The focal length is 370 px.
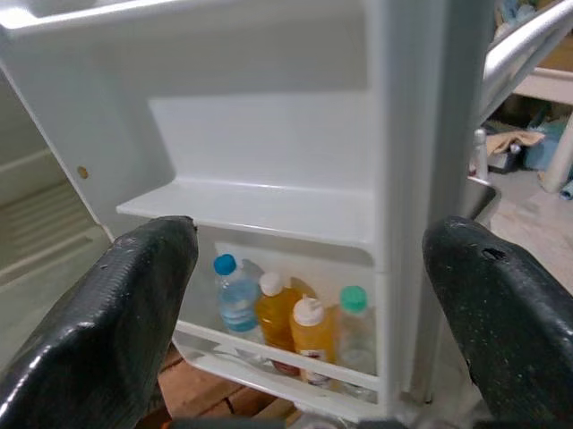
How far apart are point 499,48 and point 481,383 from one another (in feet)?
1.212

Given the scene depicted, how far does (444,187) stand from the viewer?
1.027ft

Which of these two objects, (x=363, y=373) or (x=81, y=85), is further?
(x=363, y=373)

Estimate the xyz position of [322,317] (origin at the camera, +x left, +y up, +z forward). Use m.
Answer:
(-0.042, -0.137, 0.487)

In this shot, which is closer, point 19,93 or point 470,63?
point 470,63

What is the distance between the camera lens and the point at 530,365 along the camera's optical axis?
6.2 cm

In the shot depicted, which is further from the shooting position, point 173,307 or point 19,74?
point 19,74

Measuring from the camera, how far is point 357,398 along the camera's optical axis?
52.9 centimetres

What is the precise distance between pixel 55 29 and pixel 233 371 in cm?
56.1

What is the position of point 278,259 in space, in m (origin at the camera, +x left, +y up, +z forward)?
(0.017, -0.061, 0.494)

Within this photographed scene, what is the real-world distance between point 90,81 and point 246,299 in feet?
1.142

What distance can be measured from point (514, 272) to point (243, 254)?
0.468 meters

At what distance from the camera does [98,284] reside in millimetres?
64

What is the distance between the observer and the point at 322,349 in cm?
50.1

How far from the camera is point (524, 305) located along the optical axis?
0.064 m

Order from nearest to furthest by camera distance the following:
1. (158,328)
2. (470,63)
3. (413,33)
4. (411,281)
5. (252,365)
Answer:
(158,328) → (413,33) → (470,63) → (411,281) → (252,365)

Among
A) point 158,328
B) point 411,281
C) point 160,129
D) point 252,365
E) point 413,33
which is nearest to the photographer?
point 158,328

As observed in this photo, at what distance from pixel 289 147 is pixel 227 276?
24.8 cm

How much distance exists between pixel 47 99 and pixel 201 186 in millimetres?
187

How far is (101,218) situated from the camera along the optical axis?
1.493ft

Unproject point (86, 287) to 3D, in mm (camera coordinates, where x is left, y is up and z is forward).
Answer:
(36, -13, 63)

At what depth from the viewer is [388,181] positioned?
10.30 inches

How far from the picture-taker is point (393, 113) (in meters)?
0.233
